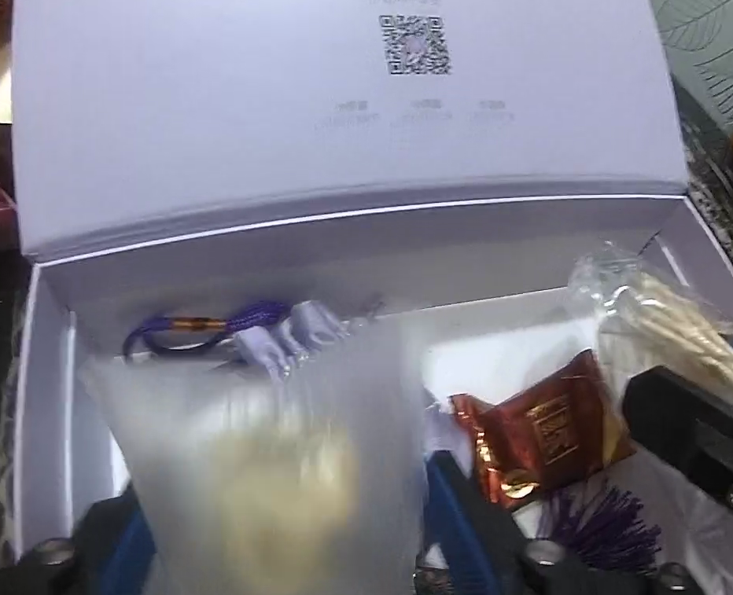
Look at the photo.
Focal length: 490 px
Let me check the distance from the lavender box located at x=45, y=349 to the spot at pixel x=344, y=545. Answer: approximately 87 mm
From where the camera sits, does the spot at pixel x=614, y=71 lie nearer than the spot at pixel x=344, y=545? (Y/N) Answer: N
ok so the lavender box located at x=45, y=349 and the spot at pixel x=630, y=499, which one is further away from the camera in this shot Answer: the spot at pixel x=630, y=499
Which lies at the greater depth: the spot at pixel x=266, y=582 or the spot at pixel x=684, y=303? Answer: the spot at pixel x=684, y=303
